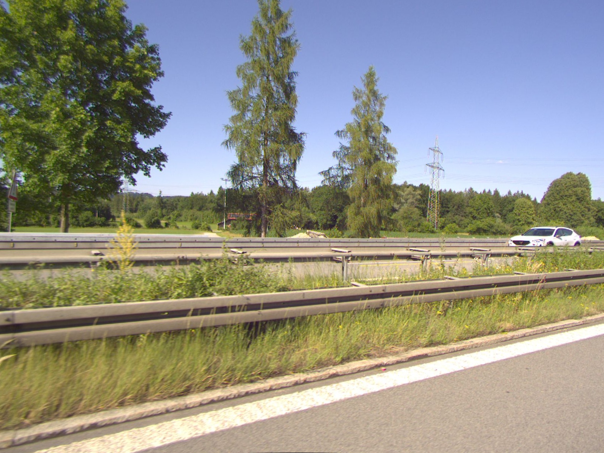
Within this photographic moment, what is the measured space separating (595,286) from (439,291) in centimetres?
492

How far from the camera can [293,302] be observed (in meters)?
4.38

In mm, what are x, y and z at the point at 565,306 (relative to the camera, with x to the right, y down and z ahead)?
(4749, 1381, 6724)

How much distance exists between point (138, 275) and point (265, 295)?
137 centimetres

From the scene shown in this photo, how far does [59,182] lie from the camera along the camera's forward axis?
50.5ft

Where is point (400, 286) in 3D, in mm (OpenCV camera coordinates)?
(1368, 796, 5158)

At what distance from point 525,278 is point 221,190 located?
63.2 ft

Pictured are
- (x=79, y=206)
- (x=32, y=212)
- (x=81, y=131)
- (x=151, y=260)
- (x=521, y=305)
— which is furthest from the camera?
(x=32, y=212)

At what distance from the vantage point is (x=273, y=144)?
2090 cm

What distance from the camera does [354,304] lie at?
4.76 metres

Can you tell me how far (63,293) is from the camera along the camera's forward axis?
378 cm

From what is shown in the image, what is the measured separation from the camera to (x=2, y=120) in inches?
553

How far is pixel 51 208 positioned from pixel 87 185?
2.48 meters

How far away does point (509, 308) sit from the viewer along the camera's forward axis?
6.20 m

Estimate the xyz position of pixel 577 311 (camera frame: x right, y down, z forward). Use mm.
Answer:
(4896, 1446, 6636)

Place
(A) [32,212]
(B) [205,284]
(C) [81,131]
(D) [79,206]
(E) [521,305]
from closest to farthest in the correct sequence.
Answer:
(B) [205,284]
(E) [521,305]
(C) [81,131]
(D) [79,206]
(A) [32,212]

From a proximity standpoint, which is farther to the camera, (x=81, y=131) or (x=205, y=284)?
(x=81, y=131)

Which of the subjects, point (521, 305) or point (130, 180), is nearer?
point (521, 305)

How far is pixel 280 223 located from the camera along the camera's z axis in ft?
72.7

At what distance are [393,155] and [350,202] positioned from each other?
4872mm

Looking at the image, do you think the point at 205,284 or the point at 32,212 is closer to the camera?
the point at 205,284

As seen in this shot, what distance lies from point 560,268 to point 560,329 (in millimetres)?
1963

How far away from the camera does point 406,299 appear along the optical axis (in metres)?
5.10
